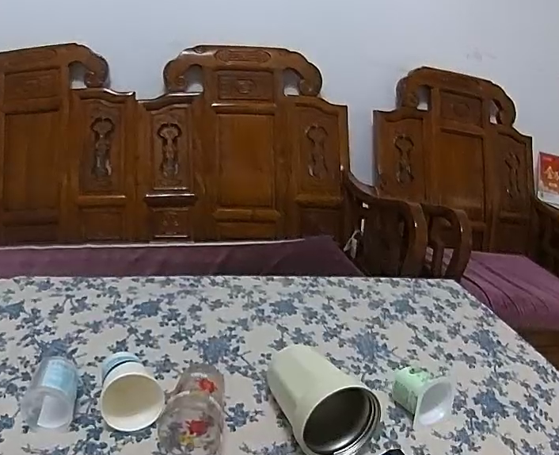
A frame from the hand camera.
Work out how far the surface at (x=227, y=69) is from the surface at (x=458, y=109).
0.86 meters

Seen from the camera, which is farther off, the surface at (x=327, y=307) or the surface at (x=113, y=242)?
The surface at (x=113, y=242)

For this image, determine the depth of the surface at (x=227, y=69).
1.57 meters

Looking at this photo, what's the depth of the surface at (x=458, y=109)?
1.73 meters

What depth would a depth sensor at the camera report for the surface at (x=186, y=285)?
0.89 meters

